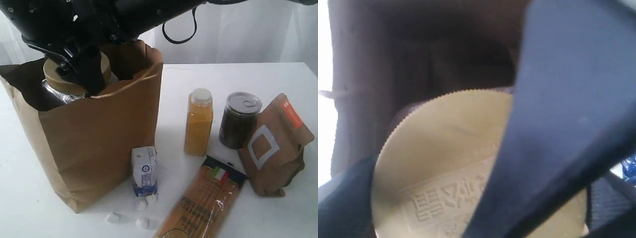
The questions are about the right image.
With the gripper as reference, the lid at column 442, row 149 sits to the left.
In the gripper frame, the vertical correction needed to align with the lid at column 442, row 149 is 2.4 centimeters up.
